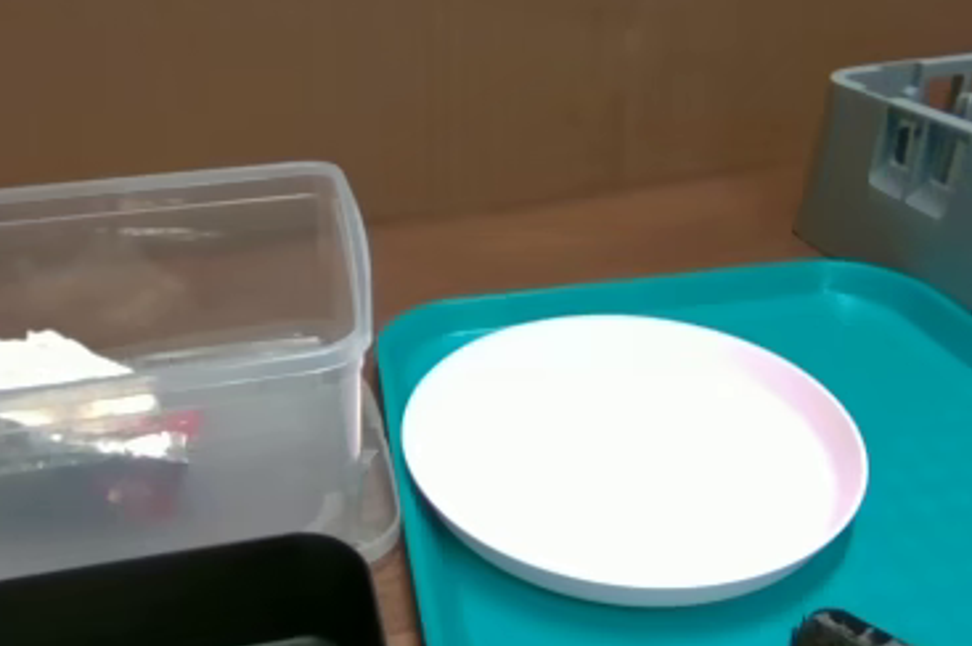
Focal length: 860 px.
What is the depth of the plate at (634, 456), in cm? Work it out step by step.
Real span: about 18.2 cm
Edge pixels: (406, 460), (864, 460)
Span in the image = 864 - 406 = 458 px
Distance from the camera = focal length * real span / span in the image = 860 * 18.2 / 458 = 34.2 cm
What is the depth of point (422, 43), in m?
0.575
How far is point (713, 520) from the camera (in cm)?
33.4
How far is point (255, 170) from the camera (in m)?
0.426
